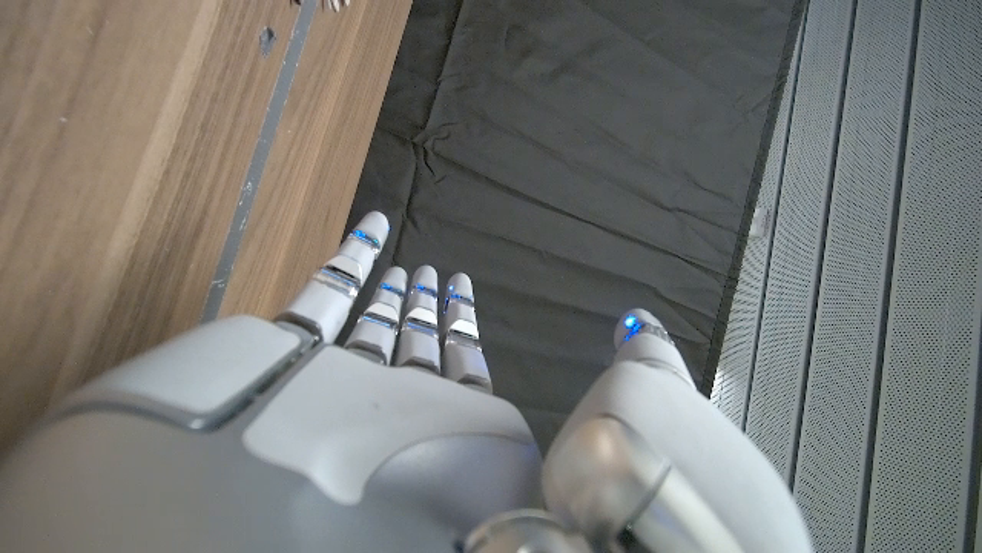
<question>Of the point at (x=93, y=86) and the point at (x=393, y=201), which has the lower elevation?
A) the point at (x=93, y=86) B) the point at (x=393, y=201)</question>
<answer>A</answer>
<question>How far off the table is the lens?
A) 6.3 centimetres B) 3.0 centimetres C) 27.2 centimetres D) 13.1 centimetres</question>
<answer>D</answer>
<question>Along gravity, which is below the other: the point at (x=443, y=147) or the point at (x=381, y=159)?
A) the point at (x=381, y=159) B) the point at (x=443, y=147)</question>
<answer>A</answer>
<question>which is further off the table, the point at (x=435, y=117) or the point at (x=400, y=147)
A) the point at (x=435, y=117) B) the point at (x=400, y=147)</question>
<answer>A</answer>
